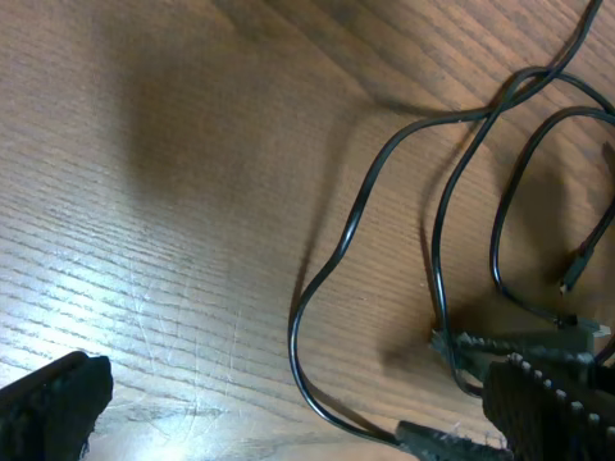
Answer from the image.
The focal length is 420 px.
(1) For this image, is pixel column 410, row 398 less than 400mm away from the camera? (Y/N)
Solution: Y.
(2) Do you think pixel column 145, row 383 or pixel column 451, row 410 is closer to the camera? Reply in plain English.
Solution: The nearer one is pixel column 145, row 383.
(3) From the camera, how far is pixel column 319, row 269, in mm? Reply in plain English.
Solution: Around 224mm.
